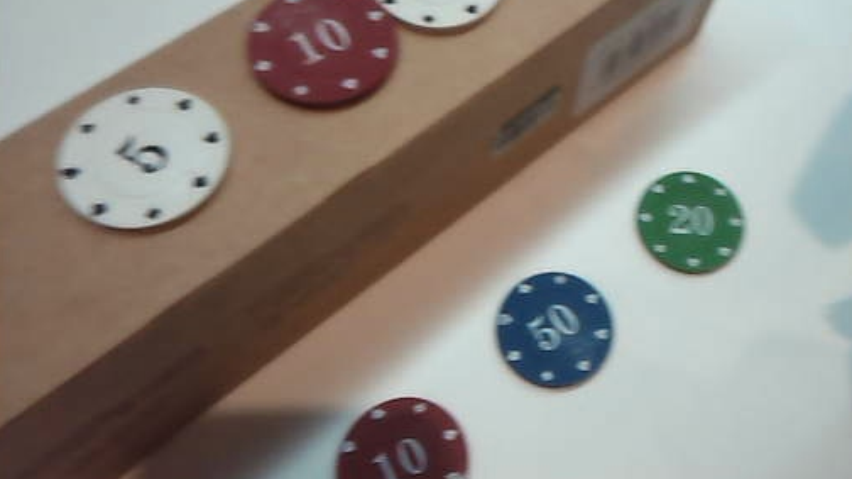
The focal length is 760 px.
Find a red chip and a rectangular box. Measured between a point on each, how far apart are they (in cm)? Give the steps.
Red chip: pixel (323, 43), depth ≈ 20.2 cm
Rectangular box: pixel (120, 332), depth ≈ 17.0 cm
Gap across the image ≈ 8.0 cm
Depth gap = 20.2 - 17.0 = 3.2 cm
Distance = sqrt(gap across the image^2 + depth gap^2) = sqrt(8.0^2 + 3.2^2) = 8.6 cm
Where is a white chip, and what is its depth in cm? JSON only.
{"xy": [142, 158], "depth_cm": 18.4}
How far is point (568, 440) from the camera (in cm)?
23.4
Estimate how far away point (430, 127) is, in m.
0.20
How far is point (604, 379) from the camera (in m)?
0.24
